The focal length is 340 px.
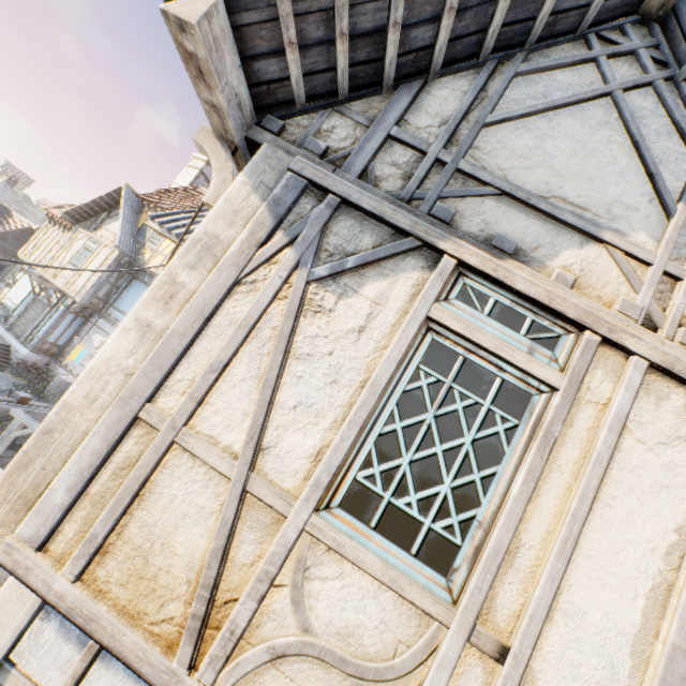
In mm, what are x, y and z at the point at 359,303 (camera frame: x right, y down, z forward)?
(108, -254, 2229)

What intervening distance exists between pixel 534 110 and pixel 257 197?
2.26 meters

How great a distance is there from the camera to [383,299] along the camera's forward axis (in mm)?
2236

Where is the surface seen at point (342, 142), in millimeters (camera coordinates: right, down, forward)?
(-4, -1559, 2660)

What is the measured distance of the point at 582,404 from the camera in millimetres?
2078

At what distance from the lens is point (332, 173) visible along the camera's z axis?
254 centimetres

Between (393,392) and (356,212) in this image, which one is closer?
(393,392)

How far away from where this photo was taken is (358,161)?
257cm

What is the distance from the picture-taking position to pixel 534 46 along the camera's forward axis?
2.83m

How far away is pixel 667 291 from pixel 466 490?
1991 mm

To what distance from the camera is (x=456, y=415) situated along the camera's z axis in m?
2.06

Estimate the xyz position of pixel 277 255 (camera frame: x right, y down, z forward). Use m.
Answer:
(-0.44, -0.59, 2.31)

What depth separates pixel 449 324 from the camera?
7.09ft

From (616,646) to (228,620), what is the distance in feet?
6.64

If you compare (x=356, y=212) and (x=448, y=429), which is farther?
(x=356, y=212)

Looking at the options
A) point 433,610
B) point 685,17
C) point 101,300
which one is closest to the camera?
point 433,610

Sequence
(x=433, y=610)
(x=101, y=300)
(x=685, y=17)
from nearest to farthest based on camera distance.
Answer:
1. (x=433, y=610)
2. (x=685, y=17)
3. (x=101, y=300)

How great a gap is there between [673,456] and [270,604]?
2441mm

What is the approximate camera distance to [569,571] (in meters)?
1.87

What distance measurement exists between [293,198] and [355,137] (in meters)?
0.80

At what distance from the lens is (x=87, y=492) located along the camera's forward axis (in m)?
1.96

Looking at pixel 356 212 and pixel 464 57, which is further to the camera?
pixel 464 57

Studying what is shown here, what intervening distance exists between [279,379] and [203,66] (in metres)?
1.95
